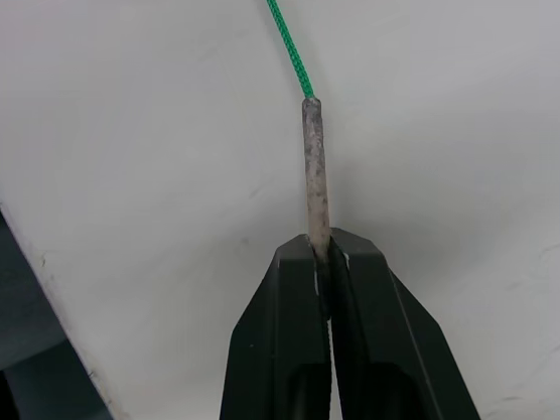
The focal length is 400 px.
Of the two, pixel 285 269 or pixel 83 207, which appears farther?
pixel 83 207

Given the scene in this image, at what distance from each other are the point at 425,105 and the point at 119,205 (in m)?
0.09

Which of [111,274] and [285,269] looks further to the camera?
[111,274]

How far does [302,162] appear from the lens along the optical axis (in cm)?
10.3

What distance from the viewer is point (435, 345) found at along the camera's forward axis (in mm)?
63

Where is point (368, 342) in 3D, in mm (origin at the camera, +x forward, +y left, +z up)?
(61, -14, -21)

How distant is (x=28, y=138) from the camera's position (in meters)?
0.11

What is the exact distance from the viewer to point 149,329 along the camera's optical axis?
102 mm

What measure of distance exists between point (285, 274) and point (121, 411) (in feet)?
0.21

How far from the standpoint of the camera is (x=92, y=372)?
3.93 inches

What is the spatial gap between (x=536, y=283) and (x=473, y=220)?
0.079ft

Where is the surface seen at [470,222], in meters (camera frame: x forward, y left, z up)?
(0.103, -0.050, -0.003)

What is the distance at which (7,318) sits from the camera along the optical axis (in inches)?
8.20

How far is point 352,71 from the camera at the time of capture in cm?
10.4

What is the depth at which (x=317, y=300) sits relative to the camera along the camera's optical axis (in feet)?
0.22

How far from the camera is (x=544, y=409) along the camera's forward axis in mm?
102

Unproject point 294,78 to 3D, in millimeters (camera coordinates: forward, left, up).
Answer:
(105, -4, 35)

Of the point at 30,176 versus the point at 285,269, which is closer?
the point at 285,269

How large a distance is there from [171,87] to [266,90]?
0.084 feet

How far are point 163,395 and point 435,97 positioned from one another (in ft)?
0.35

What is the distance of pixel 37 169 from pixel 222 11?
65mm
